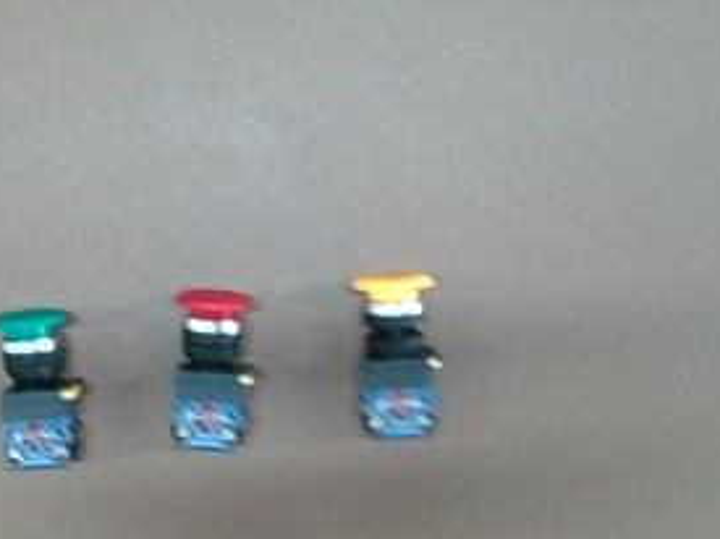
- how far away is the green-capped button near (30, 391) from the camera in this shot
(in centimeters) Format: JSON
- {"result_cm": 48.6}
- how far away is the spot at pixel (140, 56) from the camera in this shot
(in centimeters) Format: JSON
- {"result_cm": 50.6}
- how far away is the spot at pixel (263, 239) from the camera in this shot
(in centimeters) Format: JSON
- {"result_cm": 51.6}
